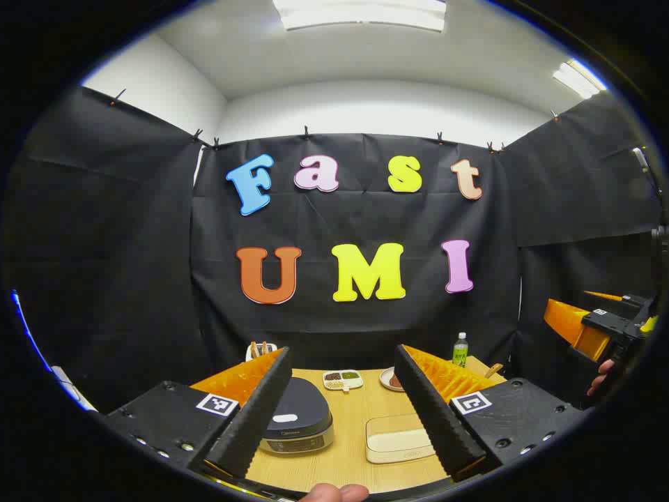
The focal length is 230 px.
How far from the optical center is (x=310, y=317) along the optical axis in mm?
971

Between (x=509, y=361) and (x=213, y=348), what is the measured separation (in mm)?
1554

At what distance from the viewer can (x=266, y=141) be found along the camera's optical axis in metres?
1.086

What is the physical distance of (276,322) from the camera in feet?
3.173

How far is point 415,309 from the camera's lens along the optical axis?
3.048 feet

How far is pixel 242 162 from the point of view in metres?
1.073

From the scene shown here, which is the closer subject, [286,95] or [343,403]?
[343,403]

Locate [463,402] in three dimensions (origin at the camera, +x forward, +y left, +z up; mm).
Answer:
(56, -49, -68)

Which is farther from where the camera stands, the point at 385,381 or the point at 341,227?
the point at 341,227

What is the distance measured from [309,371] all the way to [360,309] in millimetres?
396

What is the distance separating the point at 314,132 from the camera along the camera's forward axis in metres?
1.251

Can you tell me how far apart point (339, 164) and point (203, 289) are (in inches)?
38.95

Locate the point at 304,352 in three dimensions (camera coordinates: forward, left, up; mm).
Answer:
(936, 146, -535)

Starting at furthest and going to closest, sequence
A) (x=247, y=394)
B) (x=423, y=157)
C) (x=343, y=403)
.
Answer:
(x=423, y=157), (x=343, y=403), (x=247, y=394)

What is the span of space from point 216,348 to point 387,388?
86.7 cm

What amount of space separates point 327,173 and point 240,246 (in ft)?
1.955

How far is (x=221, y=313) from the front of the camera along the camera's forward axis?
0.964 metres

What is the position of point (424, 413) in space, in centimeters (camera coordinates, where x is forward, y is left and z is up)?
(7.4, -4.2, -8.9)

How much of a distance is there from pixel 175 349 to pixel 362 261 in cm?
105.2

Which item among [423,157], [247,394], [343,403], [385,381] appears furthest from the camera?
[423,157]

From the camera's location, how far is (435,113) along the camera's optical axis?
1293mm

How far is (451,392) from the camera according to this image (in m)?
0.073

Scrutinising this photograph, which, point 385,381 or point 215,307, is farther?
point 215,307
